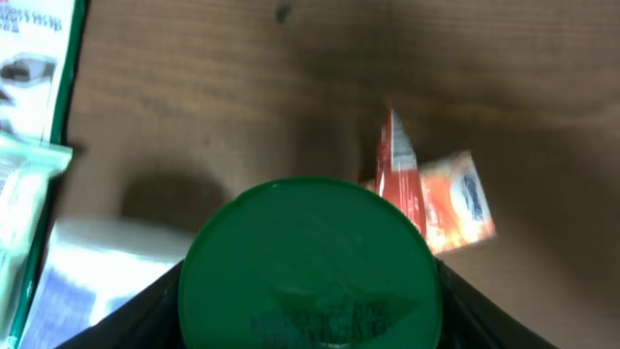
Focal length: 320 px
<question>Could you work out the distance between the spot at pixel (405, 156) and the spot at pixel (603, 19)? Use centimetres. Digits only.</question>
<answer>22.8</answer>
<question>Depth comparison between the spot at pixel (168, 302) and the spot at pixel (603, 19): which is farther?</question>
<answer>spot at pixel (603, 19)</answer>
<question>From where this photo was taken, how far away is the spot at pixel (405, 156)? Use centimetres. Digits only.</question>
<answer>17.9</answer>
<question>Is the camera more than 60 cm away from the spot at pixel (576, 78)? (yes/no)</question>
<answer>No.</answer>
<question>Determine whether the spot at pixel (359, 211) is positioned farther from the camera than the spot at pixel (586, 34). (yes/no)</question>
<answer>No.</answer>
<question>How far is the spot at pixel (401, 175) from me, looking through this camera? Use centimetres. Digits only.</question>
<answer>18.1</answer>
